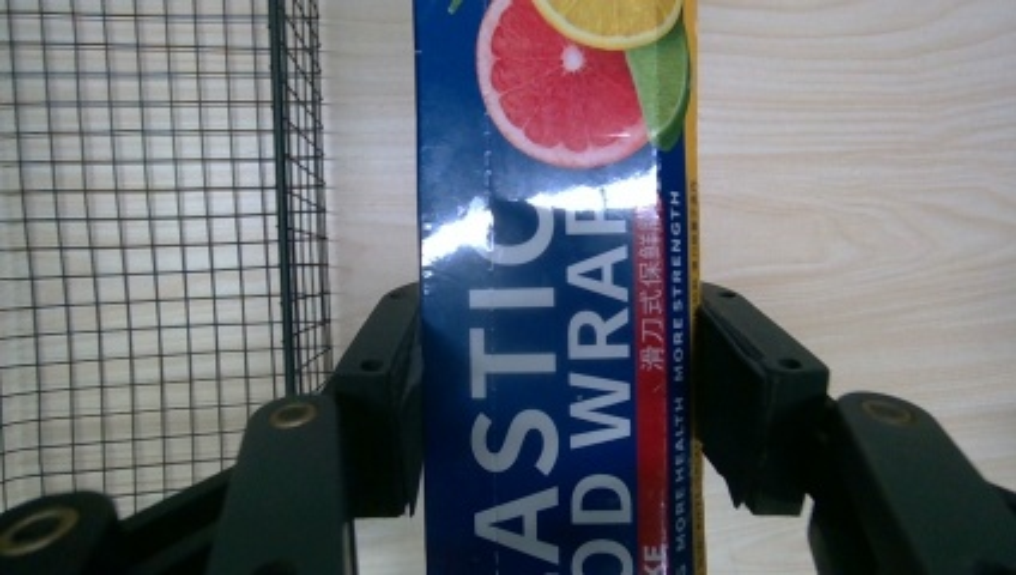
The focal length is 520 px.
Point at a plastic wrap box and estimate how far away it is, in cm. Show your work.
Location: (557, 298)
Edge pixels: (419, 289), (697, 285)
Apparent span = sqrt((697 - 419)**2 + (289 - 285)**2) = 278 px
Physical span ~ 4.5 cm
Distance from the camera = focal length * physical span / apparent span = 520 * 4.5 / 278 = 8.4 cm
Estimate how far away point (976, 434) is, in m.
0.304
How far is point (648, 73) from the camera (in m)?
0.084
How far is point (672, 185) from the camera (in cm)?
8.4
